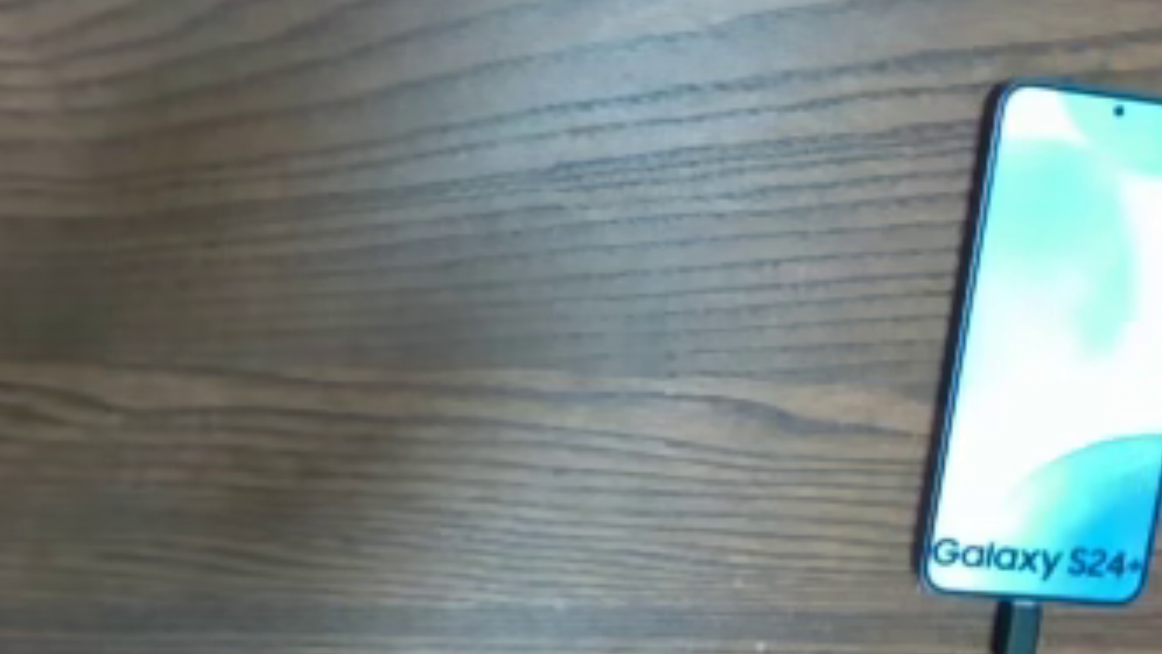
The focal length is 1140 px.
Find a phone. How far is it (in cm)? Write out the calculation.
Pixel: (1100, 162)
Edges: (1030, 596), (1117, 96)
Span in the image = √((1117 - 1030)² + (596 - 96)²) = 508 px
Actual span ≈ 15.4 cm
Distance = focal length × actual span / span in the image = 1140 × 15.4 / 508 = 34.6 cm
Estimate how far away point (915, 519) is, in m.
0.36
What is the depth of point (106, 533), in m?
0.33
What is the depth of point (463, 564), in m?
0.34
